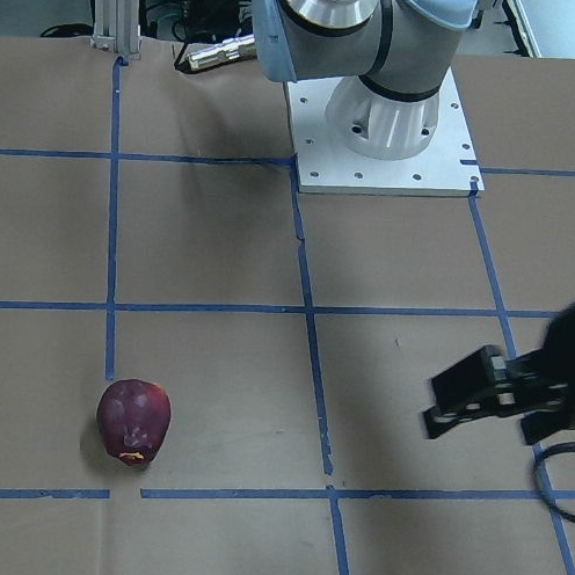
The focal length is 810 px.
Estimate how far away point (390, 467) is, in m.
0.885
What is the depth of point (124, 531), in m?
0.833
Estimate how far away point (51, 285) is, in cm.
98.5
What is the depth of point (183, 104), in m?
1.147
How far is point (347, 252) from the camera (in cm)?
103.5
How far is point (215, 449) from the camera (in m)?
0.884
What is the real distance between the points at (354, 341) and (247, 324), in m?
0.128
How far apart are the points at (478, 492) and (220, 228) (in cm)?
44.4
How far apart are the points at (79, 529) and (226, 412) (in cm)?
20.9
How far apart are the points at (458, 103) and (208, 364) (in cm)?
56.9
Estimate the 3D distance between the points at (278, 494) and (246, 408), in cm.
10.6
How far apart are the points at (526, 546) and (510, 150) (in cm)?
58.3
